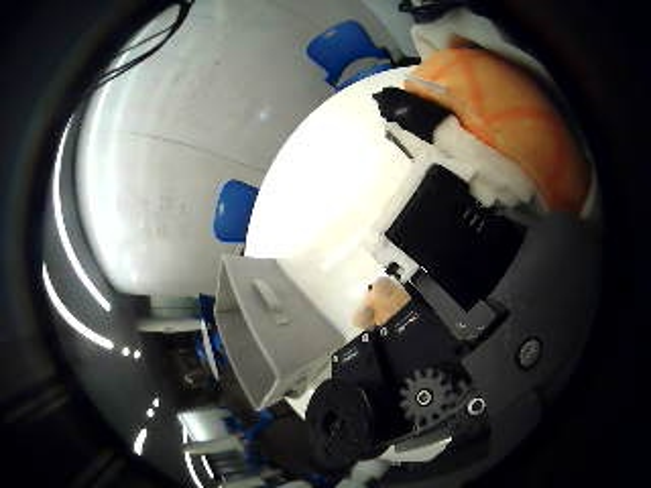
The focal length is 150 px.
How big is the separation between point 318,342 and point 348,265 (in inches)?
5.95

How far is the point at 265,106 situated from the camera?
3.568 feet

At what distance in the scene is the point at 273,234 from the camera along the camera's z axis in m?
0.485

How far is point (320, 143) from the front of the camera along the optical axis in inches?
15.16

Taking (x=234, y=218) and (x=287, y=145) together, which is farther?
(x=234, y=218)

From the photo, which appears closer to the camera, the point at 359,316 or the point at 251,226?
the point at 359,316

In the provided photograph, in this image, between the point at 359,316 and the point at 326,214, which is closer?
the point at 359,316

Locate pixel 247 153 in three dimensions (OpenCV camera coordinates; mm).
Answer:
(-822, -941, 1410)

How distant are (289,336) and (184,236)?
2.598 metres

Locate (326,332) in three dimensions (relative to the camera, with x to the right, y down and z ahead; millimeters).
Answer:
(6, 176, 266)

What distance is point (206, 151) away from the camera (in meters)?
1.155

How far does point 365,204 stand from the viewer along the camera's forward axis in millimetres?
276

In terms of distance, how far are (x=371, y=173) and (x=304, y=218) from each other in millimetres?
197

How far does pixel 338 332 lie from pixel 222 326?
14.05 inches

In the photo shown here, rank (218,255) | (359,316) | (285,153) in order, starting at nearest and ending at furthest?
(359,316) < (285,153) < (218,255)

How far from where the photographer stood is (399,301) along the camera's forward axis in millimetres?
153

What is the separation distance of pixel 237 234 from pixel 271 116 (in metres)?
1.206

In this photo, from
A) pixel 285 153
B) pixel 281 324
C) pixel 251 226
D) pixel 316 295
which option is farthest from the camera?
pixel 251 226

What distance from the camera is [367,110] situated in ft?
0.933

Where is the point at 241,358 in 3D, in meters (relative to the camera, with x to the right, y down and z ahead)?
(-0.219, 0.315, 0.310)

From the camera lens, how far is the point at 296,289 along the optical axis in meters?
0.359

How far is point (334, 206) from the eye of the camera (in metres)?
0.326

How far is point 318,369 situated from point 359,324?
169mm
